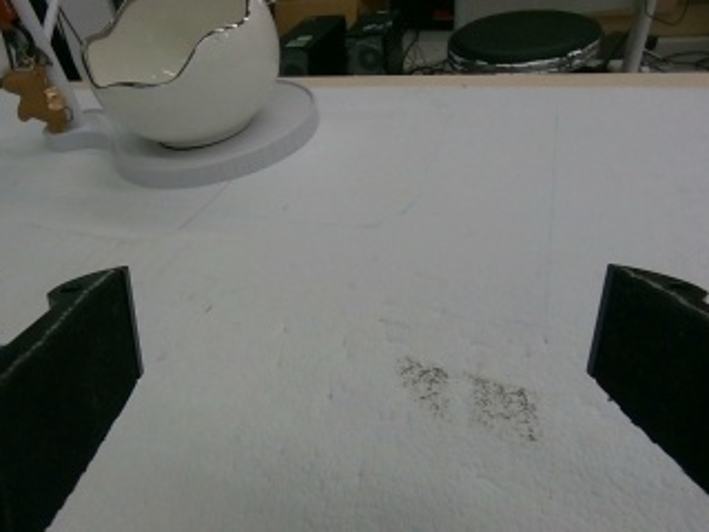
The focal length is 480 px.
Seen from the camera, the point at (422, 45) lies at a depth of 1.963 meters.
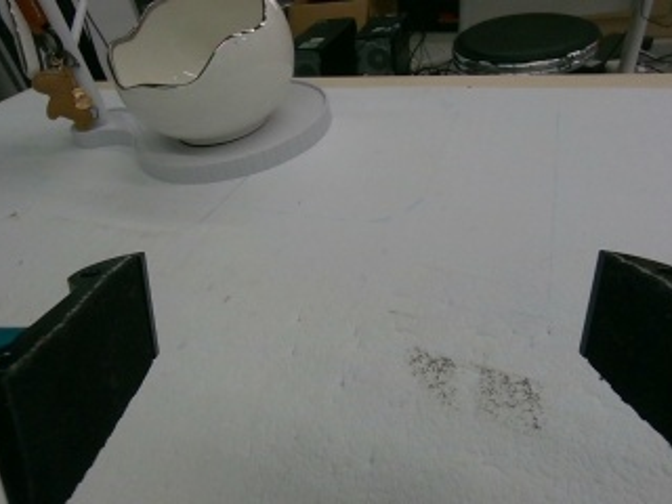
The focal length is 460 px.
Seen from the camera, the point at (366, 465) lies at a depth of 0.158 meters.
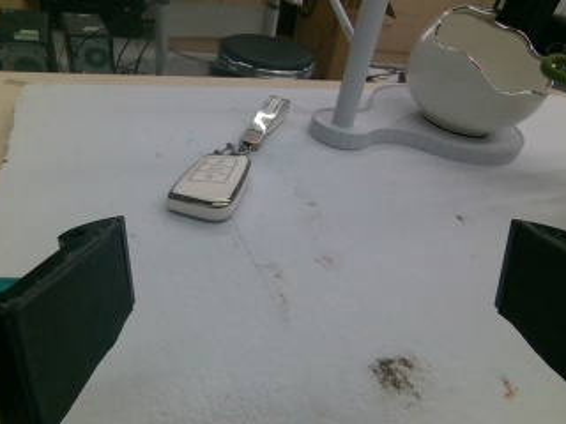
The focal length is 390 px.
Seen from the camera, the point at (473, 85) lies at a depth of 0.339 meters.
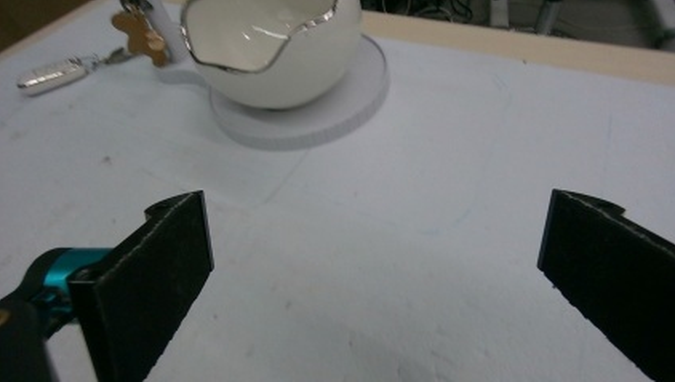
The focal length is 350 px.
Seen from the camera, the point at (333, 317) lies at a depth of 0.198 meters.
